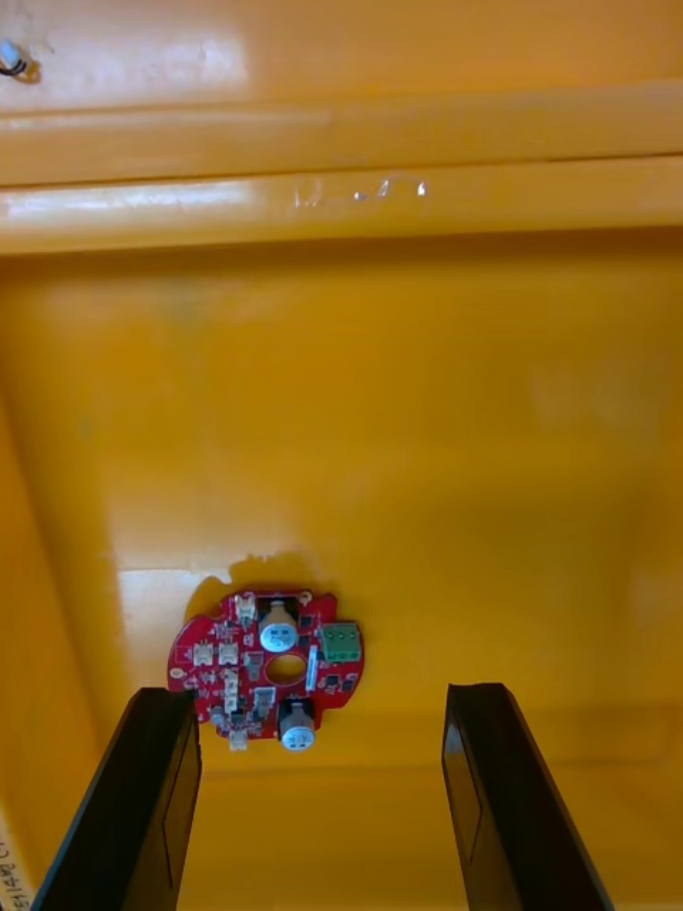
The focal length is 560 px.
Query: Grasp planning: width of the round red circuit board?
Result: 9 centimetres
